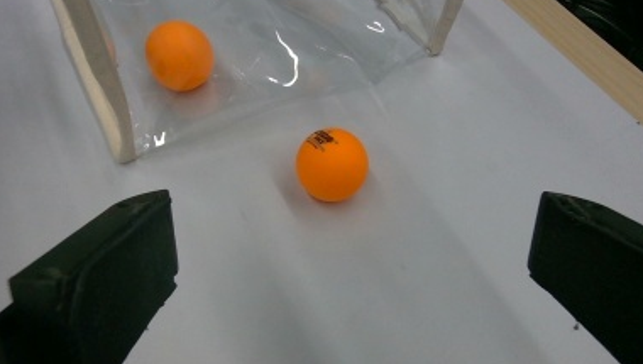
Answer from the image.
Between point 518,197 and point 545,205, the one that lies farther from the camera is point 518,197.
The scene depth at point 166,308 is 17 cm.
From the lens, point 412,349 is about 18 cm away.
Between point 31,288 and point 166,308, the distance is 14 cm.
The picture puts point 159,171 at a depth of 21 cm.
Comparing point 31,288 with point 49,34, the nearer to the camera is point 31,288.
